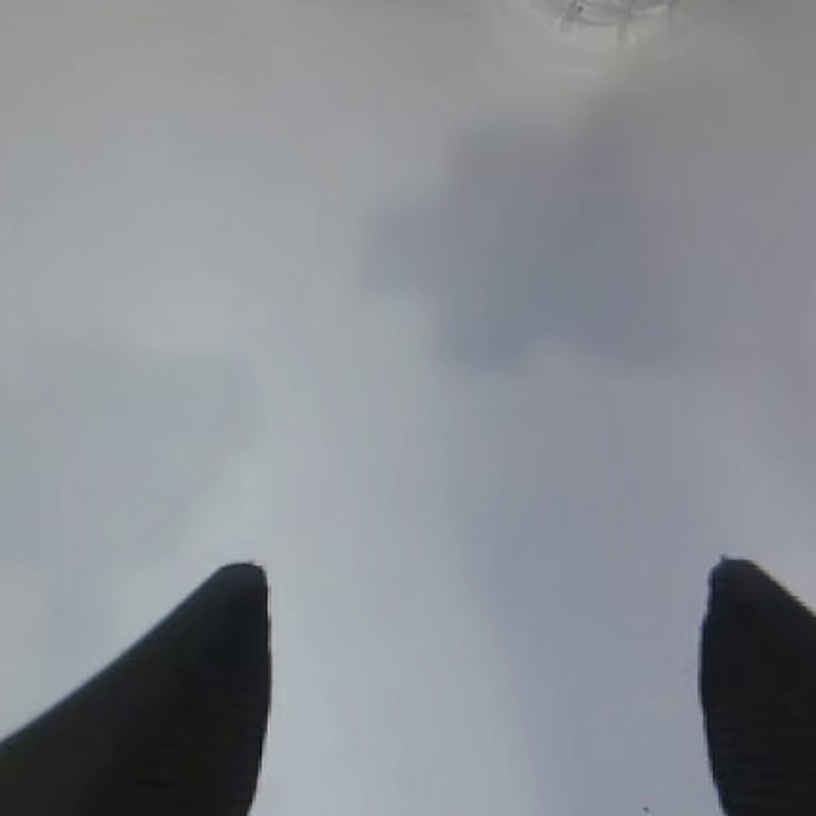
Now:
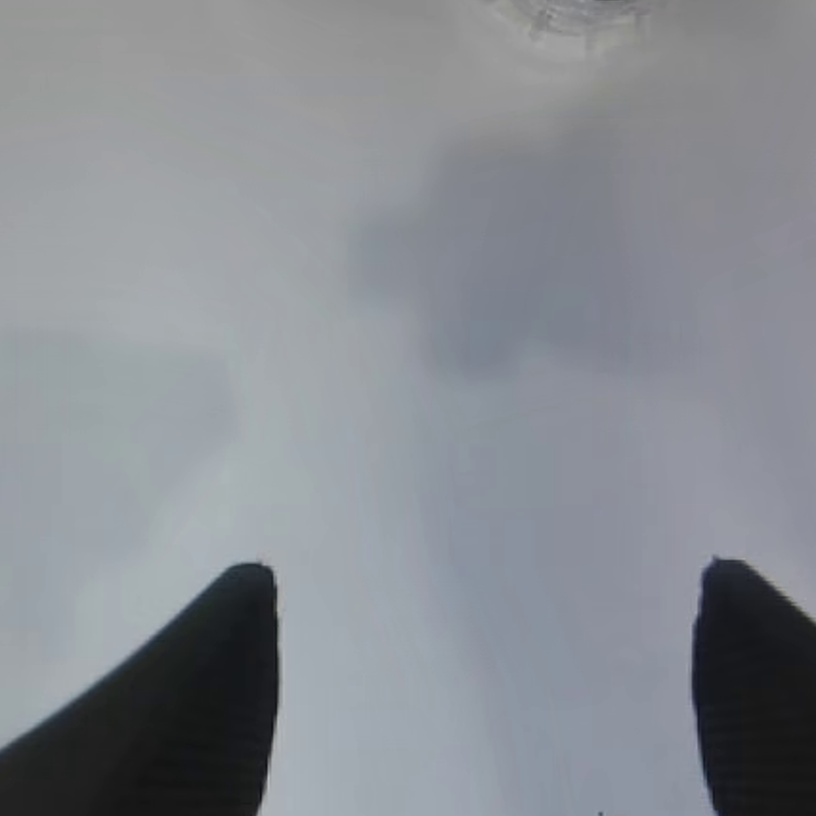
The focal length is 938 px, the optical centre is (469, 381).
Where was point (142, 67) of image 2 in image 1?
[176, 71]
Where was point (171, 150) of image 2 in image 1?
[206, 152]
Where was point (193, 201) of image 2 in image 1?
[229, 203]
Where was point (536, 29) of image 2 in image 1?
[566, 21]
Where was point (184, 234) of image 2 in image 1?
[220, 235]
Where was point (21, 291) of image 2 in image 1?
[63, 295]
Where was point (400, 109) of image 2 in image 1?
[432, 106]
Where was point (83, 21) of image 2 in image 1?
[118, 27]
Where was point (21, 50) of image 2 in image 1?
[59, 57]
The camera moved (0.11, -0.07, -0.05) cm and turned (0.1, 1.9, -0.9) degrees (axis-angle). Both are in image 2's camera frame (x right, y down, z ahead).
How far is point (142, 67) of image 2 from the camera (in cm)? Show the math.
In image 1: (176, 71)
Lens distortion: small
Corrected for the turn = (176, 71) rotated by (-0.1, -1.9, 0.9) degrees = (147, 65)
Shift in x = 147 - 142 = 5 px, too small to triangulate
Depth ≈ 22.8 cm
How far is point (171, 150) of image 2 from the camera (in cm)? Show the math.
In image 1: (206, 152)
Lens distortion: small
Corrected for the turn = (206, 152) rotated by (-0.1, -1.9, 0.9) degrees = (176, 147)
Shift in x = 176 - 171 = 5 px, too small to triangulate
Depth ≈ 22.9 cm
